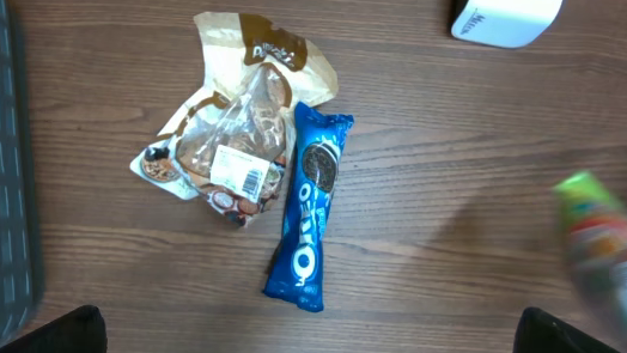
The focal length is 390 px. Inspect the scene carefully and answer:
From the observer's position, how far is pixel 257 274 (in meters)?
0.390

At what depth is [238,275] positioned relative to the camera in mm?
388

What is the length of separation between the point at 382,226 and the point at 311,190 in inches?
3.70

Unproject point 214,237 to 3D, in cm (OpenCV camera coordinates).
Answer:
(-10.0, 6.2, 39.0)

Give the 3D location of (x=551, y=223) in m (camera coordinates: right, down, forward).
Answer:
(0.258, 0.051, 0.424)

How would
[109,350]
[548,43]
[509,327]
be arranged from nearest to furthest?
[109,350]
[509,327]
[548,43]

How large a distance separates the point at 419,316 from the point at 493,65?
0.936 feet

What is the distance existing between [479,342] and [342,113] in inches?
11.05

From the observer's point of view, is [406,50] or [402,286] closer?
[402,286]

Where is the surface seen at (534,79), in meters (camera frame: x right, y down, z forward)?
(0.245, -0.108, 0.440)

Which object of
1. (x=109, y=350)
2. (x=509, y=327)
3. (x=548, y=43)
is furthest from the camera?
(x=548, y=43)

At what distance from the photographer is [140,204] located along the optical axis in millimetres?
387

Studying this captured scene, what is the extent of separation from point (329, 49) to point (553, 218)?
30.4 centimetres

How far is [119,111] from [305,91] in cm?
19.3

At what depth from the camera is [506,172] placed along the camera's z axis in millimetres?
425

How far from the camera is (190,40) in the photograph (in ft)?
1.345

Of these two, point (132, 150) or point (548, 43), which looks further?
point (548, 43)

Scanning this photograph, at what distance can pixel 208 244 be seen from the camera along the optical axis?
1.275ft

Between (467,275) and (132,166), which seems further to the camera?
(467,275)

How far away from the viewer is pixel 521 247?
41.8 cm

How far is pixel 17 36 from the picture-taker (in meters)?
0.384

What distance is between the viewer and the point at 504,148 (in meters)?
0.428

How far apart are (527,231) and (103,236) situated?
44.2 cm
